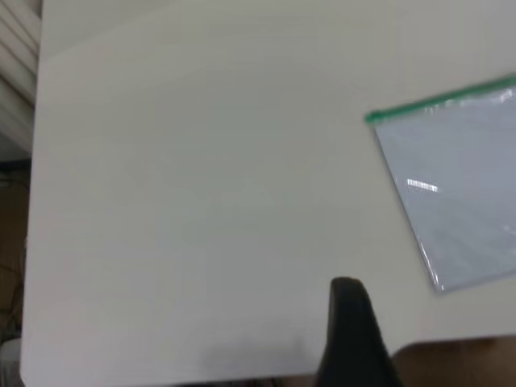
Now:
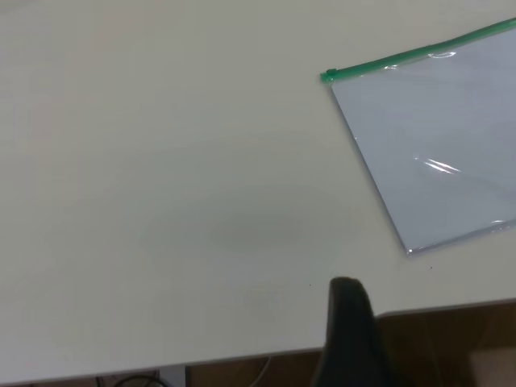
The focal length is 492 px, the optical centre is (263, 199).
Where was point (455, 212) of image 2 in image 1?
[483, 255]
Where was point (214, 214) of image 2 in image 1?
[271, 253]
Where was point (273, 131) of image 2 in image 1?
[322, 174]
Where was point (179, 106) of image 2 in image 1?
[237, 149]
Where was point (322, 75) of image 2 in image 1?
[367, 117]
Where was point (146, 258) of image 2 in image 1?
[216, 292]
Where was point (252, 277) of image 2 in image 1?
[305, 311]
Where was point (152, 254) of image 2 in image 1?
[221, 288]
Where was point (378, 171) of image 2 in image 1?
[416, 214]
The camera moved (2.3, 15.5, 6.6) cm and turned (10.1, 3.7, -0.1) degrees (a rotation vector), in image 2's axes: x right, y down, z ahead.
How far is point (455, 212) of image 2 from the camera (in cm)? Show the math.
Same point in image 1: (483, 255)
Lens distortion: small
With the camera's turn undone = (483, 255) rotated by (-10.1, -3.7, 0.1) degrees = (453, 343)
Shift in y = 343 - 212 = 131 px
Pixels from centre = 343 - 199 = 144 px
Depth = (focal length × move down - pixels from centre × move ahead) / shift = (492 × 15.5 - 144 × 6.6) / 131 = (7626 - 950.4) / 131 = 6675.6 / 131 = 51.0 cm
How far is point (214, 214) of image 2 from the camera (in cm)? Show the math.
Same point in image 1: (271, 253)
Lens distortion: small
With the camera's turn undone = (271, 253) rotated by (-10.1, -3.7, 0.1) degrees = (239, 344)
Shift in y = 344 - 214 = 130 px
Pixels from centre = 344 - 199 = 145 px
Depth = (focal length × move down - pixels from centre × move ahead) / shift = (492 × 15.5 - 145 × 6.6) / 130 = (7626 - 957) / 130 = 6669 / 130 = 51.3 cm
